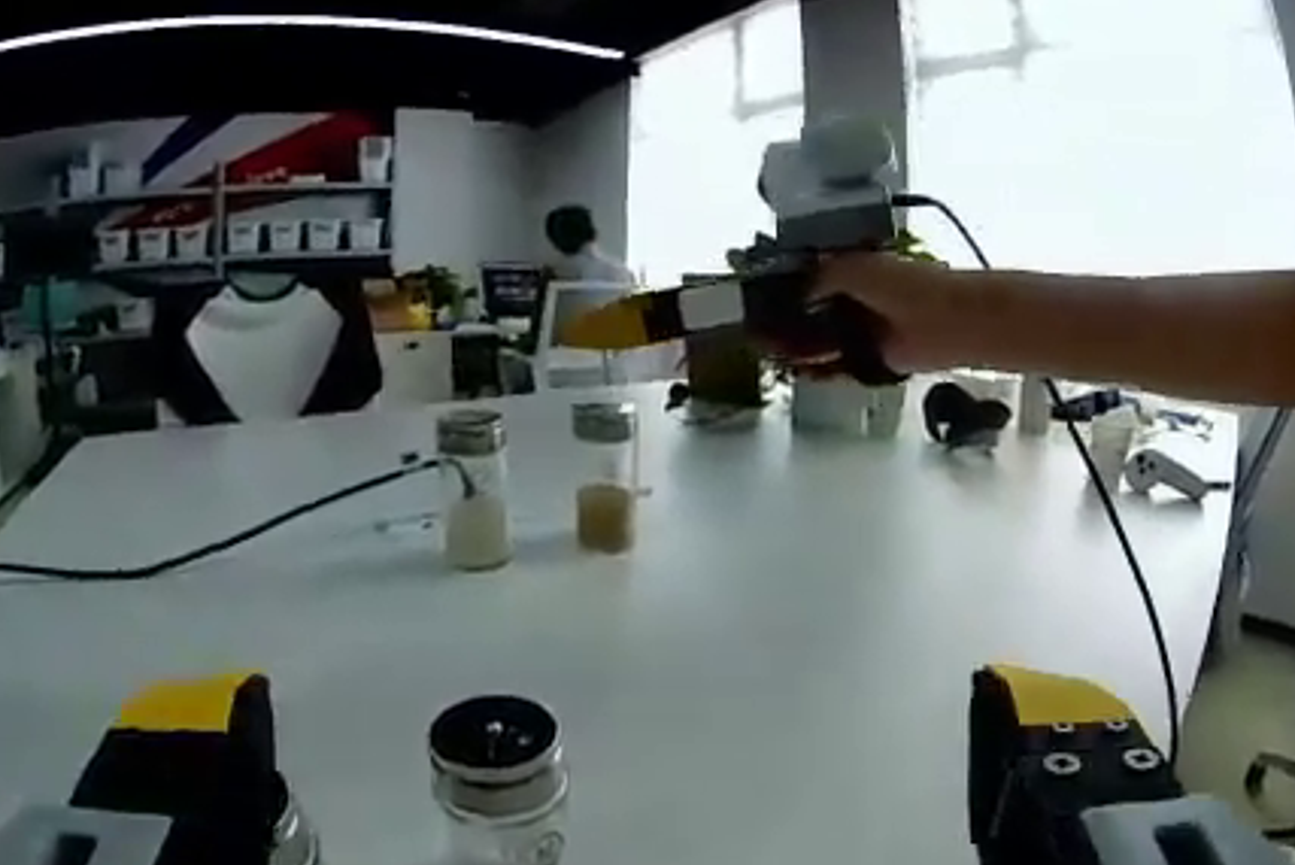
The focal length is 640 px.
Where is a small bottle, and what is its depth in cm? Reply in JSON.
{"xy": [602, 423], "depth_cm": 51.3}
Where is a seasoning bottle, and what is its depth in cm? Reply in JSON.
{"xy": [468, 429], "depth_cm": 46.9}
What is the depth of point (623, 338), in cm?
32.9
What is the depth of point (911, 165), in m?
2.442
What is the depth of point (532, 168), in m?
5.332
